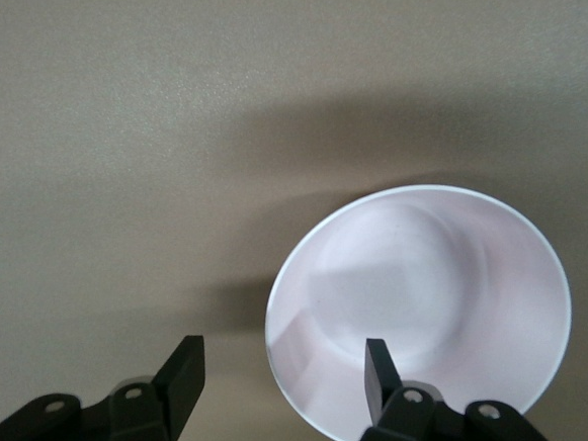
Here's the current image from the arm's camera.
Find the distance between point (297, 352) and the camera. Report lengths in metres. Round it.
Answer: Depth: 0.17 metres.
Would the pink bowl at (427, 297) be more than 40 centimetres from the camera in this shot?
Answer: Nope
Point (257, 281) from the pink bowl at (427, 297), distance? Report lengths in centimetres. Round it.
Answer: approx 8 centimetres
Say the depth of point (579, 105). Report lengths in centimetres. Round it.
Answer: That's 17 centimetres.
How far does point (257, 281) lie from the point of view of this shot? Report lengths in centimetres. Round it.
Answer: It's 19 centimetres away.
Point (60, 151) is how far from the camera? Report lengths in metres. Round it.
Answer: 0.18 metres.
